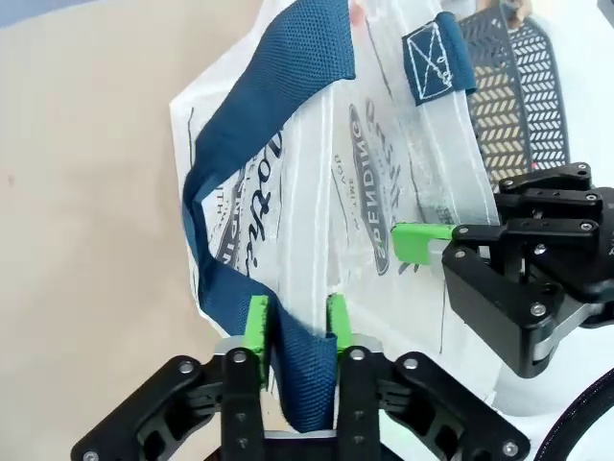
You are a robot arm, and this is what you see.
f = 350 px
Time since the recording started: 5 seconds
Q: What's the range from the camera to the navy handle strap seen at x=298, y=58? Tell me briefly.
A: It's 11.6 centimetres away.
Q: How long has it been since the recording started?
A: It has been 5 seconds since the recording started.
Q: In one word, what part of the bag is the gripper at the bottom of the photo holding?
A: Strap
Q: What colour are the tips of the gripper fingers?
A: The gripper fingertips are bright green.
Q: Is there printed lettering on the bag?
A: Yes, there is.
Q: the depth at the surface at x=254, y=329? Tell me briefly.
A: Its depth is about 12.3 centimetres.
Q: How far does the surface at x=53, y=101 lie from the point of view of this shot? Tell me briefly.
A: 28.0 centimetres.
